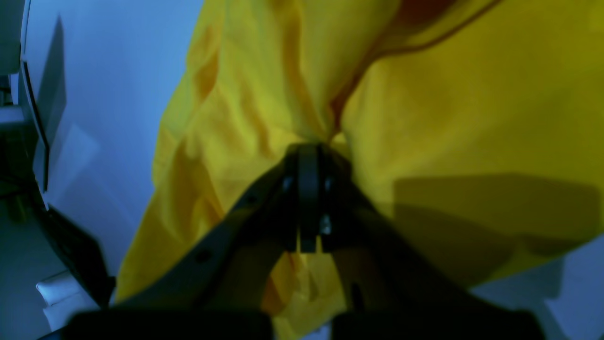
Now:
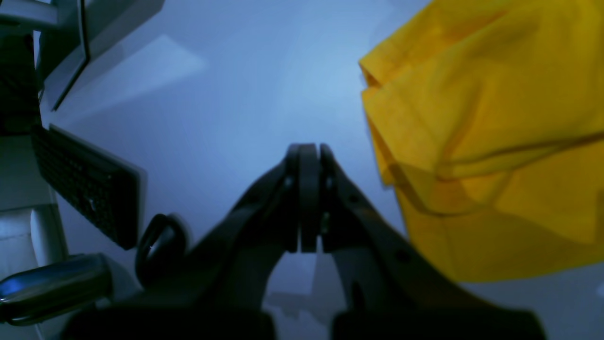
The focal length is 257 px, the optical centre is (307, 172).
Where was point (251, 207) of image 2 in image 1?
on the gripper
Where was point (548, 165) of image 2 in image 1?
hidden
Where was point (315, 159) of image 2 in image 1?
on the gripper
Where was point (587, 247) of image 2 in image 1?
[285, 291]
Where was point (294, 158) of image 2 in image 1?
on the gripper
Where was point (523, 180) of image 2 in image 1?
hidden
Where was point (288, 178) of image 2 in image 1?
on the gripper
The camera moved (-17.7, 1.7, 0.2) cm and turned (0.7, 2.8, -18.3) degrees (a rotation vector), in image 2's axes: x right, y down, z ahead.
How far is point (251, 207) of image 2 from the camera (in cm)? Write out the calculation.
Match in image 1: it moves with the camera, so can't triangulate
Depth by eye ≈ 8.3 cm
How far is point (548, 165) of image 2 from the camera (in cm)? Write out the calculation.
Match in image 1: hidden, so can't triangulate
Depth by eye ≈ 12.9 cm
